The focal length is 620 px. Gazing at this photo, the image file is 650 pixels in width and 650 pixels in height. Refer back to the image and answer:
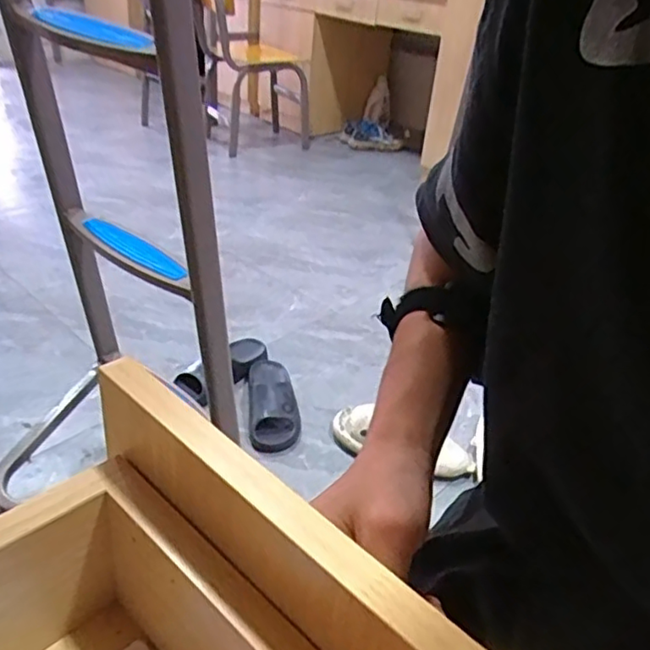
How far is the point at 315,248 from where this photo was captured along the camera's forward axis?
1943 millimetres

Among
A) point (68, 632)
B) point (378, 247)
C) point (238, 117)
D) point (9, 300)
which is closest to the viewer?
point (68, 632)

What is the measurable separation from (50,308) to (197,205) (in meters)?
1.04

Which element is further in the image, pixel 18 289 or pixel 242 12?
pixel 242 12

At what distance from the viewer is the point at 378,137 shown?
2689 mm

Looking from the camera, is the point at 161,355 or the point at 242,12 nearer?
the point at 161,355

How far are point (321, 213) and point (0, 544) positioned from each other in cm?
194.5

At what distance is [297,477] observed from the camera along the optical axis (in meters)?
1.18

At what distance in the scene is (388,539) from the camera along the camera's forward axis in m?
0.28

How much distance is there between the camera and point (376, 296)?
174.4 centimetres

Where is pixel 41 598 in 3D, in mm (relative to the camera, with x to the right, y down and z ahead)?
(-130, 125, 283)

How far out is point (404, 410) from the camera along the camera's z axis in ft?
1.13

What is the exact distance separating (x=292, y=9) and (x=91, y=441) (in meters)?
2.03

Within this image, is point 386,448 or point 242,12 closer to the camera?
point 386,448

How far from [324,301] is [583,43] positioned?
1.48 m

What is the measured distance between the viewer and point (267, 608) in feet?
0.78

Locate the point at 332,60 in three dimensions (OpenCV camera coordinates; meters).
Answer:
(0.031, -1.124, 2.640)

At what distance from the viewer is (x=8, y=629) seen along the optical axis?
278 millimetres

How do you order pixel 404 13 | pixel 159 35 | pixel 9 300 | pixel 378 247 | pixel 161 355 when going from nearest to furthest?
pixel 159 35
pixel 161 355
pixel 9 300
pixel 378 247
pixel 404 13

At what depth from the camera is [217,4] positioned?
2.20 metres

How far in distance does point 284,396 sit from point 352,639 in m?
1.07

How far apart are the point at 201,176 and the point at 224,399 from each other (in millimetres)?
263

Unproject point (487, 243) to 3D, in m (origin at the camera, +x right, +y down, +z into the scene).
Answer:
(0.088, -0.045, 0.338)
